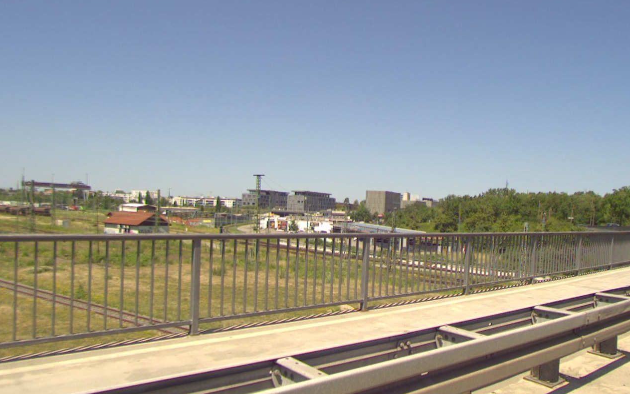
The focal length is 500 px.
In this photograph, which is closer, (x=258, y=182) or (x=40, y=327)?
(x=40, y=327)

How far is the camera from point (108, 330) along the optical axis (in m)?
36.5

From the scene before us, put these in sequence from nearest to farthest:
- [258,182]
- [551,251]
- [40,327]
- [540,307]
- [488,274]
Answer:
[540,307] → [488,274] → [551,251] → [40,327] → [258,182]

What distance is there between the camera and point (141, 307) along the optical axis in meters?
45.8

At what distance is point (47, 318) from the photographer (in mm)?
39635

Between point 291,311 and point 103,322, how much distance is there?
15420mm

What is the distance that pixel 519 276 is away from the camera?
8.95 metres

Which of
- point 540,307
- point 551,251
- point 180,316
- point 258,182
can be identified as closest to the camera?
point 540,307

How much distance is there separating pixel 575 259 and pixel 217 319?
34252mm

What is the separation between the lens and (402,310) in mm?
46874

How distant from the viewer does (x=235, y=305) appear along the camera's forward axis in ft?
153

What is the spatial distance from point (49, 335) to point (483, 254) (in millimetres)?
34801

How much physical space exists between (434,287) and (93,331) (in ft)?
114

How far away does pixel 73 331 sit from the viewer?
1417 inches

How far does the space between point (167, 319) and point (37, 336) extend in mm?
9906

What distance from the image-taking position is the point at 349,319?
4263 centimetres

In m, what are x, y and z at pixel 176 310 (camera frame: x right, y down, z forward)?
(-12.11, 9.66, 44.05)

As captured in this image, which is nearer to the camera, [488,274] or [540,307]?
[540,307]

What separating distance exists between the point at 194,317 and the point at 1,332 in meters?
13.3

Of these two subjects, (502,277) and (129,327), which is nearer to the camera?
(502,277)

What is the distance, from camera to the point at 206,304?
150ft

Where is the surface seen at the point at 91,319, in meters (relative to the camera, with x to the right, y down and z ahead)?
(-17.62, 9.41, 39.85)

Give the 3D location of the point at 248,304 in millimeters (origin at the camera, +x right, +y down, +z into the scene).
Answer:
(-6345, 9968, 47337)
